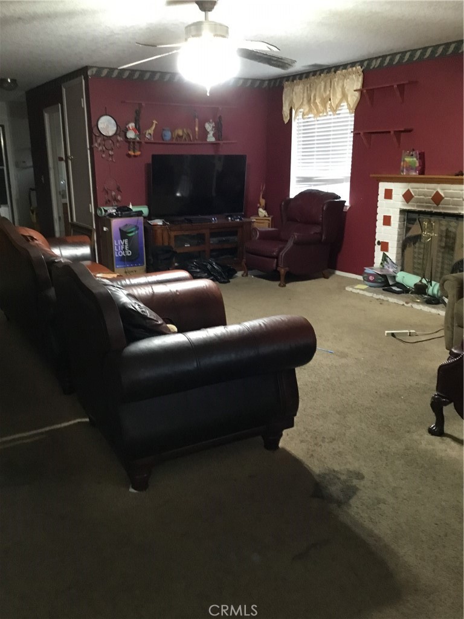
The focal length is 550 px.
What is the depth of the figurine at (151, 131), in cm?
678.3
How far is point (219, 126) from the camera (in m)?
7.255
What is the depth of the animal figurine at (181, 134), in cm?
710.8
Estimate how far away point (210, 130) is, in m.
7.172
